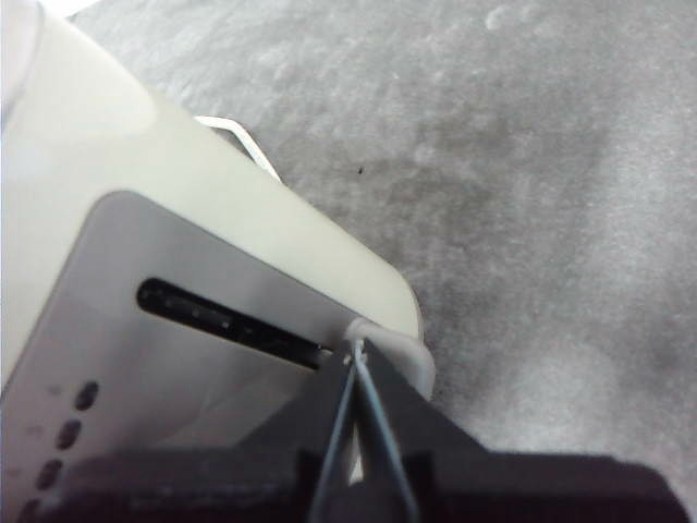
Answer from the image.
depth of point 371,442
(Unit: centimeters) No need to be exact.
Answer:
10 cm
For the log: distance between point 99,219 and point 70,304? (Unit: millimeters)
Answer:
16 mm
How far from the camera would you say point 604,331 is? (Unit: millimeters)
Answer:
177 mm
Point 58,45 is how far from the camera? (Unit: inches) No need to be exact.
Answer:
4 in
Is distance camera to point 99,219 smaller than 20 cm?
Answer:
Yes
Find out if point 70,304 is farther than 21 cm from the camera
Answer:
No
